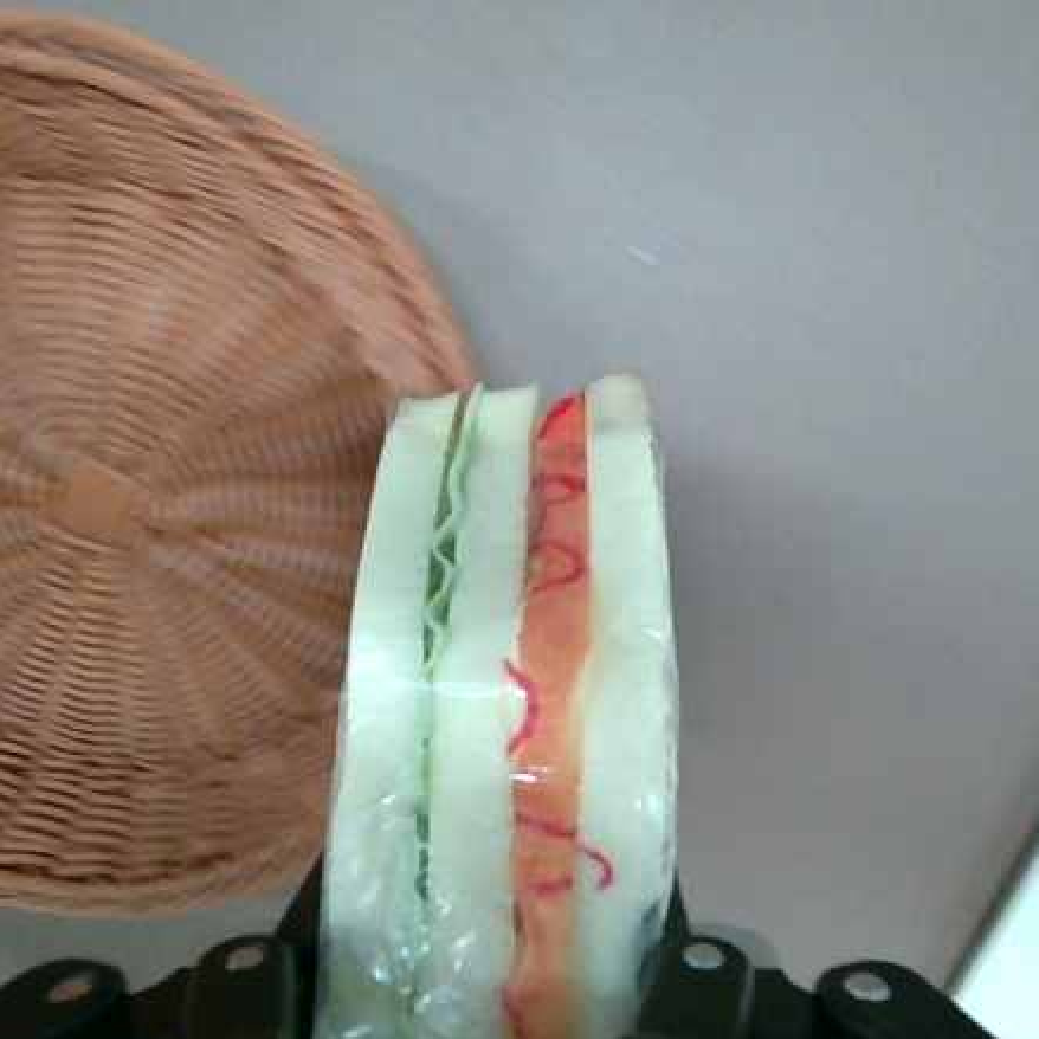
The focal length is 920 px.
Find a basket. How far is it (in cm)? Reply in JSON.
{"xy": [121, 330], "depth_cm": 31.4}
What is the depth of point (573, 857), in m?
0.120
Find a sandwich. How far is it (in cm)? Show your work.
Location: (500, 853)
Edge pixels: (339, 746), (674, 768)
Size in the image = √((674 - 339)² + (768 - 746)²) = 336 px
True size ≈ 4.7 cm
Distance = focal length × true size / size in the image = 920 × 4.7 / 336 = 12.9 cm
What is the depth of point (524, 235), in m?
0.319
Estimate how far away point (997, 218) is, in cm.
32.0
